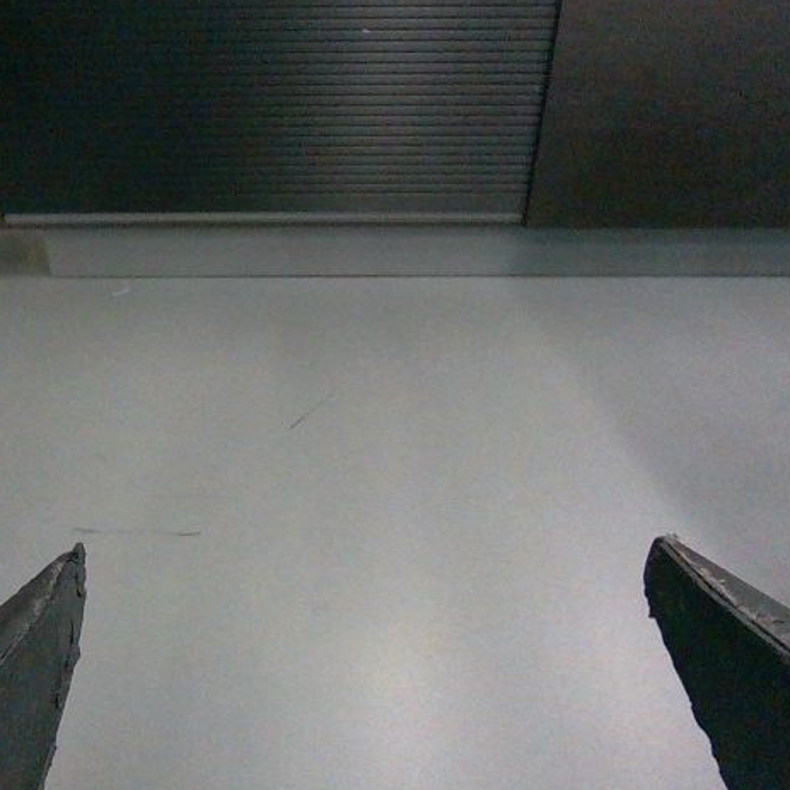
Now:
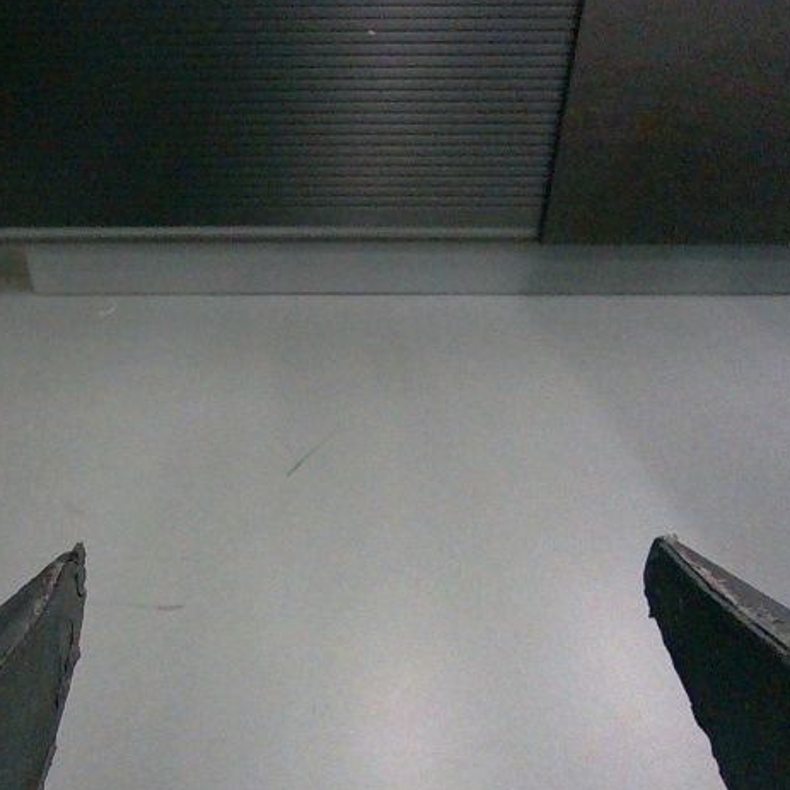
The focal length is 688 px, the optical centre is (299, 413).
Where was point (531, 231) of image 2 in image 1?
[516, 216]
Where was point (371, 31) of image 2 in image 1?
[363, 30]
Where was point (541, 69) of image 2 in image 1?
[524, 64]
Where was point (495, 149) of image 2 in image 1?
[482, 139]
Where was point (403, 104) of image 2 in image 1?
[395, 97]
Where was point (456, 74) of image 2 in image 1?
[444, 68]
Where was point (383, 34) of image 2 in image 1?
[375, 31]
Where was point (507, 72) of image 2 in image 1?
[492, 66]
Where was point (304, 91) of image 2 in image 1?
[301, 85]
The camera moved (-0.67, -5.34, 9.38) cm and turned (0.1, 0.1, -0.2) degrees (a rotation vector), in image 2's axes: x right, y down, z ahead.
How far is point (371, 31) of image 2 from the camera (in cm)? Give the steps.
Same point in image 1: (363, 30)
Lens distortion: small
With the camera's turn undone = (363, 30) rotated by (-0.1, -0.1, 0.2) degrees = (363, 32)
Disparity in x = 363 − 371 = -8 px, too small to triangulate
Depth ≈ 144.6 cm
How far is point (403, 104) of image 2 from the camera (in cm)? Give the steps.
Same point in image 1: (395, 97)
Lens distortion: small
With the camera's turn undone = (395, 97) rotated by (-0.1, -0.1, 0.2) degrees = (395, 99)
Disparity in x = 395 − 403 = -8 px, too small to triangulate
Depth ≈ 151.6 cm
